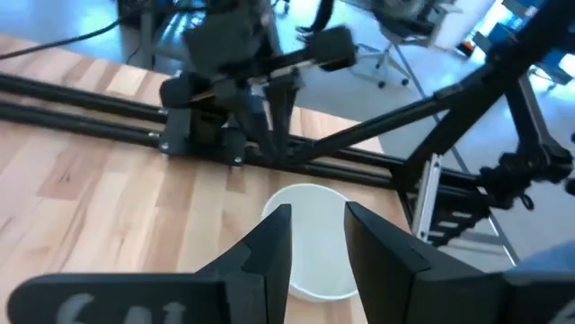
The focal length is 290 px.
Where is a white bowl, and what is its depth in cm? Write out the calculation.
Position in the image: (322, 283)
Opposite edges: (301, 183), (315, 300)
Apparent size = sqrt((315 - 301)**2 + (300 - 183)**2) = 118 px
True size ~ 14.5 cm
Depth = focal length * true size / apparent size = 290 * 14.5 / 118 = 35.6 cm
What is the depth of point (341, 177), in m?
0.528
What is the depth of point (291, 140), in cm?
52.1
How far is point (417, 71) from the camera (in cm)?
343.6
